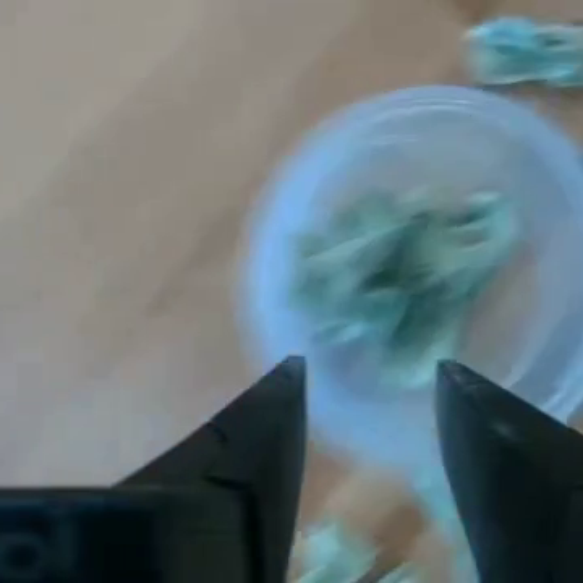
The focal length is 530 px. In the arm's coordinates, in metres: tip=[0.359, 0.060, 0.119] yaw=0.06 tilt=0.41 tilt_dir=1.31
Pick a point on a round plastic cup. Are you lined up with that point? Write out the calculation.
Round plastic cup: at (444, 138)
Spot straight below the gripper: (320, 353)
Offset right in the picture ≈ 0.056 m
Offset up in the picture ≈ 0.093 m
Picture right, in the arm's axes = (cos(yaw), sin(yaw)) = (cos(0.06), sin(0.06)) = (0.998, 0.060)
Picture up, in the arm's axes = (-sin(yaw), cos(yaw)) = (-0.060, 0.998)
Move = offset right × picture right + offset up × picture up = 0.056 × (0.998, 0.060) + 0.093 × (-0.060, 0.998) = (0.050, 0.096) m
Target = tip + move = (0.359, 0.060) + (0.050, 0.096) = (0.409, 0.156) m
Length of the move = √(0.050² + 0.096²) = 0.108 m
Lined up (within 0.02 m)? 0.108 ≥ 0.02, so no
